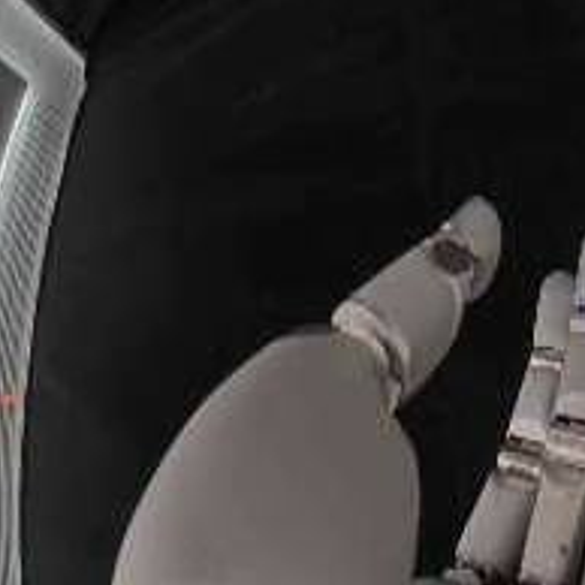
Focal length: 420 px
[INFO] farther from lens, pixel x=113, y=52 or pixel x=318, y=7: Pixel x=113, y=52.
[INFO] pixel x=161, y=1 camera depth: 1.6 metres.
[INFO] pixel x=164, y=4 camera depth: 1.6 metres.
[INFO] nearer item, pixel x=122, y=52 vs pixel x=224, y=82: Pixel x=224, y=82.
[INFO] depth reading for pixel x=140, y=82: 1.5 metres.
